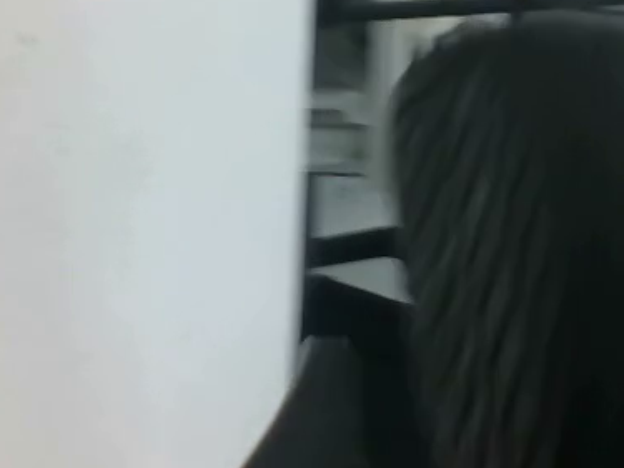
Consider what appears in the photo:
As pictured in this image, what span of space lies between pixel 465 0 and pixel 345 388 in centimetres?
97.8

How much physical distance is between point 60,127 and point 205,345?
0.227 meters

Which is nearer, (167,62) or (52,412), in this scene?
(52,412)

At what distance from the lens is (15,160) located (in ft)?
1.270

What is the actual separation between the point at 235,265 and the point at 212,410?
9.4cm

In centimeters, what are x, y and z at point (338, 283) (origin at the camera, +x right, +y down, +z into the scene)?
(4.5, 8.5, 171.6)

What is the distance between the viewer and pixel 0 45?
1.215 ft

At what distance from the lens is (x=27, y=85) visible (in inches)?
15.38

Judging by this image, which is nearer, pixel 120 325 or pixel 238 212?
pixel 120 325

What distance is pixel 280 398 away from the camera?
2.587ft

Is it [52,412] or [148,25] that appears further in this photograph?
[148,25]

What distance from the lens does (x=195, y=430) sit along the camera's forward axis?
60.6 cm

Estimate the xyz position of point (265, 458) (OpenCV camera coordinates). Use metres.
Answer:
(-0.004, 0.019, 0.084)

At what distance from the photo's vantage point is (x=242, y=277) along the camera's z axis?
0.675 metres

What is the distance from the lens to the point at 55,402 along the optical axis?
0.434m

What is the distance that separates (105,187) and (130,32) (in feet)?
0.249

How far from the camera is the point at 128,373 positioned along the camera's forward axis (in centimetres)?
50.6

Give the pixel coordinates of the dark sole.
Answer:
[598, 290]
